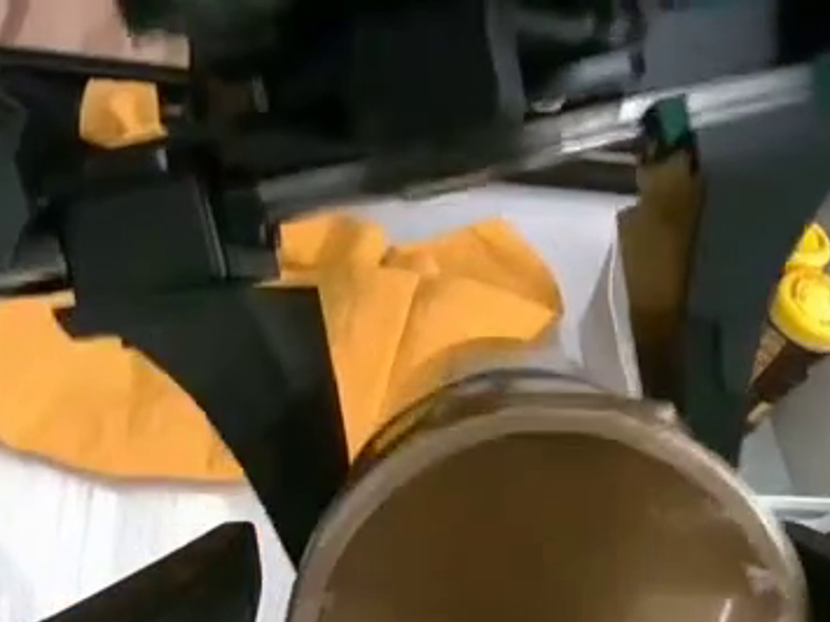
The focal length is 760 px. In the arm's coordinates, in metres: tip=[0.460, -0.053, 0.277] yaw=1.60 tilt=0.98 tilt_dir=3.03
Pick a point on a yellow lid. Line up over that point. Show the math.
Yellow lid: pixel (817, 316)
Where the gripper would land: (517, 554)
Error right in the image ≈ 0.233 m
Error up in the image ≈ 0.240 m
Image right, in the arm's axes = (cos(yaw), sin(yaw)) = (cos(1.60), sin(1.60)) = (-0.029, 1.000)
Image up, in the arm's axes = (-sin(yaw), cos(yaw)) = (-1.000, -0.029)
Move = error right · image right + error up · image up = 0.233 · (-0.029, 1.000) + 0.240 · (-1.000, -0.029) = (-0.247, 0.226) m
Target = tip + move = (0.460, -0.053) + (-0.247, 0.226) = (0.213, 0.173) m
Length of the move = √((-0.247)² + 0.226²) = 0.335 m
Lined up before moving (within 0.02 m)? 0.335 ≥ 0.02, so no
